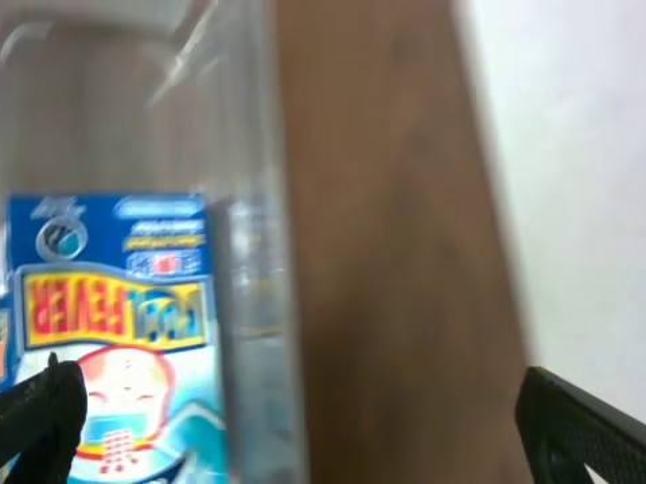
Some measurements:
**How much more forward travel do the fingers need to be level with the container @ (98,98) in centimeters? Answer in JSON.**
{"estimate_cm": 20}

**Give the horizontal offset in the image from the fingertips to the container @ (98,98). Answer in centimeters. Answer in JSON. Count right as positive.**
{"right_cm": -12}

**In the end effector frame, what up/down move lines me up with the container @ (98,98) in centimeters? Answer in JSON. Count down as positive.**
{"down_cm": -4}

